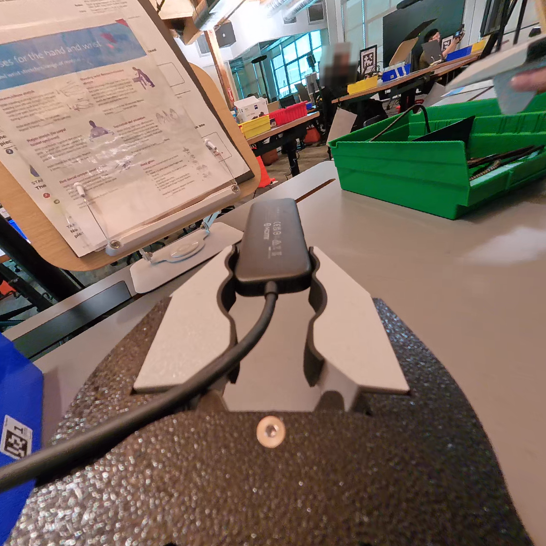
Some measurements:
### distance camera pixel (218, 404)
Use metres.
0.058 m

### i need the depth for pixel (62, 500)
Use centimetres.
4.3 cm

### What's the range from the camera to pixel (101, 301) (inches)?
16.4 in

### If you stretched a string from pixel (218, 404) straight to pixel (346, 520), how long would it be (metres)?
0.034 m

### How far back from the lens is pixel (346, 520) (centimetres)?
3.9 cm

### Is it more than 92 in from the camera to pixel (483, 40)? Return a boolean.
True

